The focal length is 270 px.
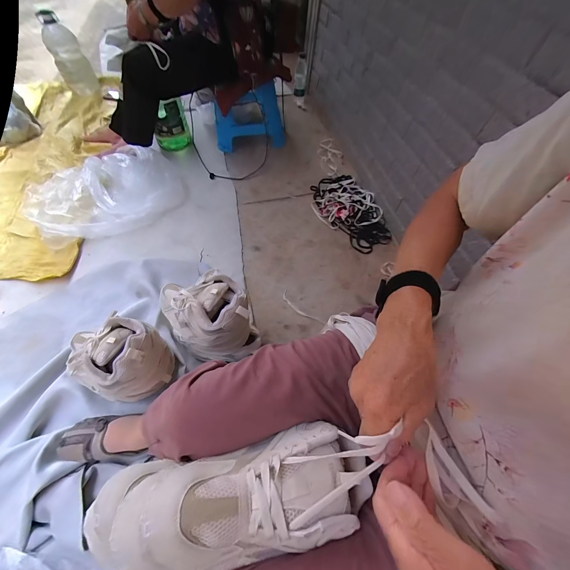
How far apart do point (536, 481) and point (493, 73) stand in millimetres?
747

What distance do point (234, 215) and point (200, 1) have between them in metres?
0.67

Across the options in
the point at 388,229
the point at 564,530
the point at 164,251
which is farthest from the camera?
the point at 388,229

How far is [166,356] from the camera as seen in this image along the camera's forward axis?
0.57 m

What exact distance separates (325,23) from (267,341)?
1.66 metres

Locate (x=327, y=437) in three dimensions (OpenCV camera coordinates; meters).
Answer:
(0.045, 0.162, 0.285)

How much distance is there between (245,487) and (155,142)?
144.1 cm

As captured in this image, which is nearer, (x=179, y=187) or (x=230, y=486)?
(x=230, y=486)

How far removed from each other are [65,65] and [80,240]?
1.35 m

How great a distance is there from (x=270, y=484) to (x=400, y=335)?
0.18m

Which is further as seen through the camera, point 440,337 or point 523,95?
point 523,95

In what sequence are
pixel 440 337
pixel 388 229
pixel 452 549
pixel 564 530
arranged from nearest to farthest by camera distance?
pixel 452 549, pixel 564 530, pixel 440 337, pixel 388 229

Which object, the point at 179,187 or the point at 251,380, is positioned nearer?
the point at 251,380

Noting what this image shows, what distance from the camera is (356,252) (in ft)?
3.23

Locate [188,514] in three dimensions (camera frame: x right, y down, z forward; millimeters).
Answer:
(-79, 189, 221)

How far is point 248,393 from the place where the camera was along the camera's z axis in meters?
0.30

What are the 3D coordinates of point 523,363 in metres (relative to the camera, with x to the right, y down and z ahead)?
(0.180, 0.060, 0.203)

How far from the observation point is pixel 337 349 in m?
0.35

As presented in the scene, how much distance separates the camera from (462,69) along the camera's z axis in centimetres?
70.1

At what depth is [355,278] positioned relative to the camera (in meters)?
0.91

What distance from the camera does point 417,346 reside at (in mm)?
230

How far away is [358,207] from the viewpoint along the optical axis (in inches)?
42.65

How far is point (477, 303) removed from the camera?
273 millimetres
